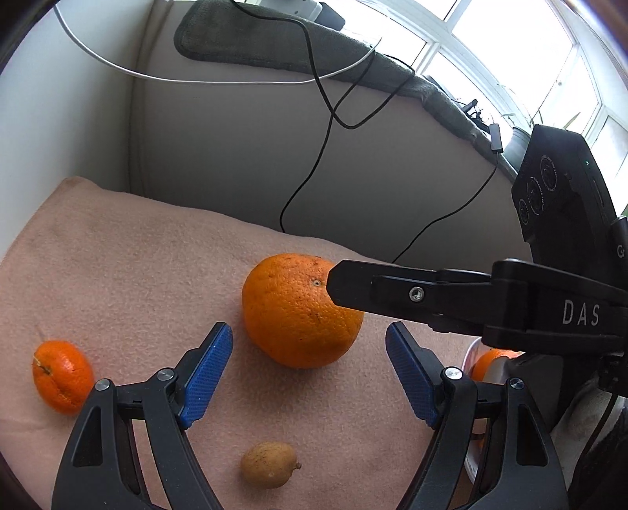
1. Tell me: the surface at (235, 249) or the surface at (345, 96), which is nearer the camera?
the surface at (235, 249)
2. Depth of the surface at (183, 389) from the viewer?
0.064 m
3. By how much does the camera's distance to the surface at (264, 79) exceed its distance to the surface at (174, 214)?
0.040 m
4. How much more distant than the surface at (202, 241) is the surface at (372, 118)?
0.083 m
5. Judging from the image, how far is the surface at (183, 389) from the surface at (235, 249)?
0.128 m
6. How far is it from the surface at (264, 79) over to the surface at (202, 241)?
0.200 m
